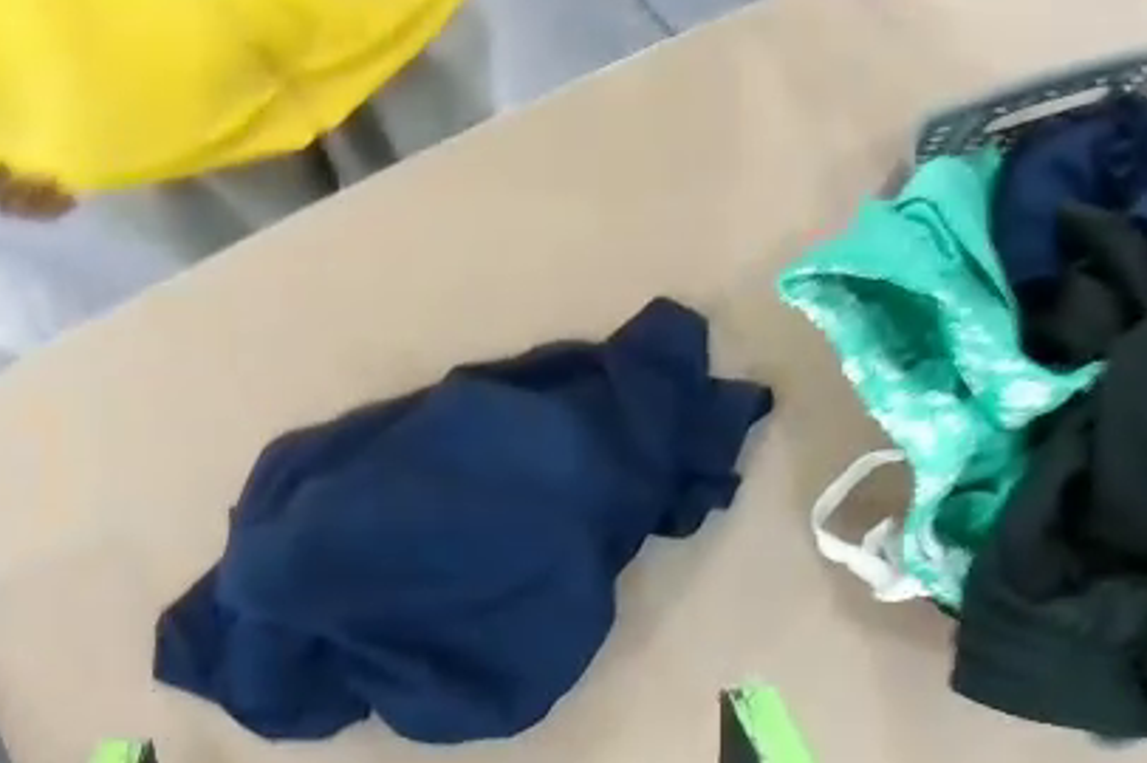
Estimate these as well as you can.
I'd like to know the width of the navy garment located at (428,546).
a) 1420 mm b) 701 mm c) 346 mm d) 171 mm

d

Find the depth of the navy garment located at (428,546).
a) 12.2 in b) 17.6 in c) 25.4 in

b

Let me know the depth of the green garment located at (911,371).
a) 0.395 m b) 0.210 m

a

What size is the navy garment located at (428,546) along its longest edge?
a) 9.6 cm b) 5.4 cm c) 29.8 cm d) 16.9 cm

c

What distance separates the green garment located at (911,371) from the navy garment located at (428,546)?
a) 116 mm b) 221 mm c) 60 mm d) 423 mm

b

